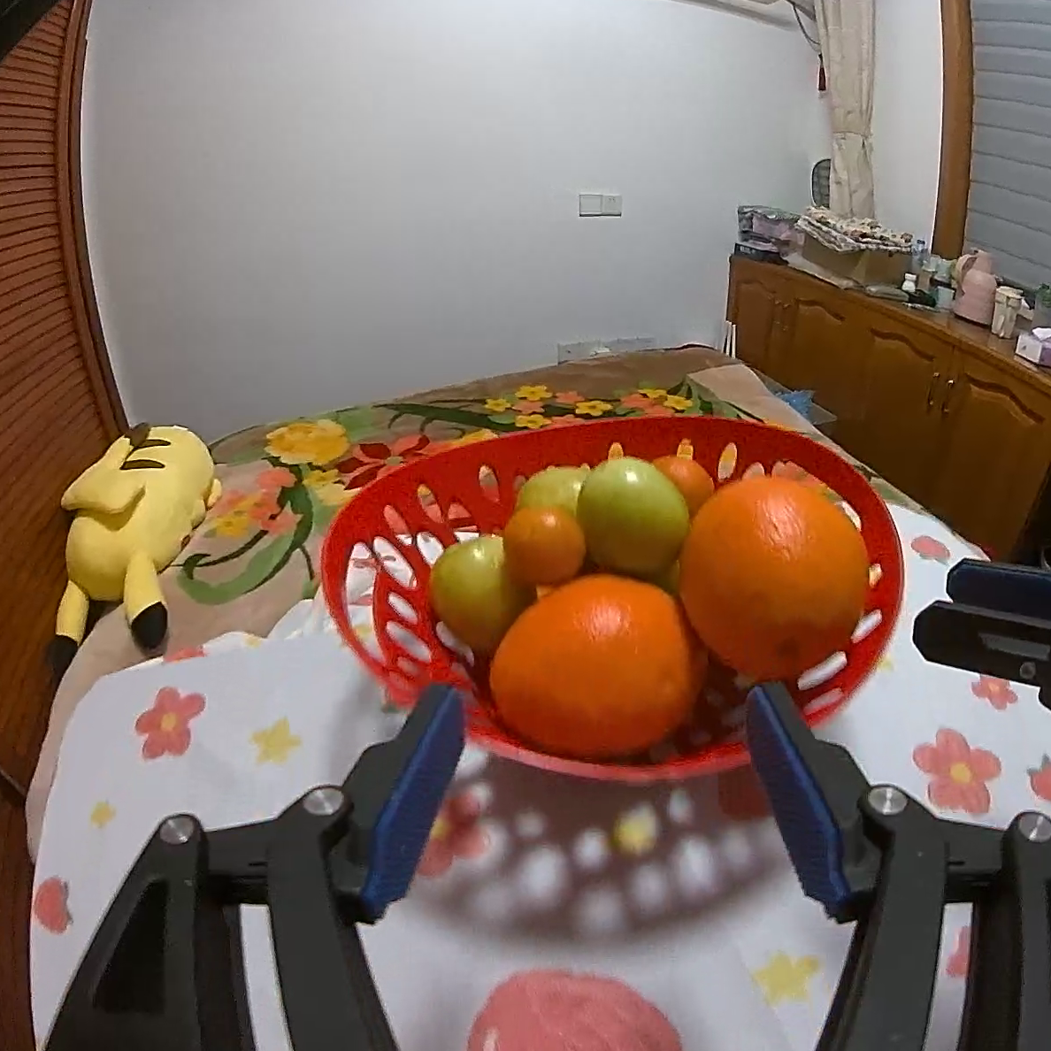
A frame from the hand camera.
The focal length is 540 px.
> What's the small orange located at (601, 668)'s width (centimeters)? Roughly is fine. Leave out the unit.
8
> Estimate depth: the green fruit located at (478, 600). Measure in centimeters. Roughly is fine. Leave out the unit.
23
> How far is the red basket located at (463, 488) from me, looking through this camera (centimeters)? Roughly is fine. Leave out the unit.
30
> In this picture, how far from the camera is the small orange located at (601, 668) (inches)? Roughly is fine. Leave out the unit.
8
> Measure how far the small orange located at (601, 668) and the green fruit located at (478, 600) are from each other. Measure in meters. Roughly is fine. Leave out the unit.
0.07
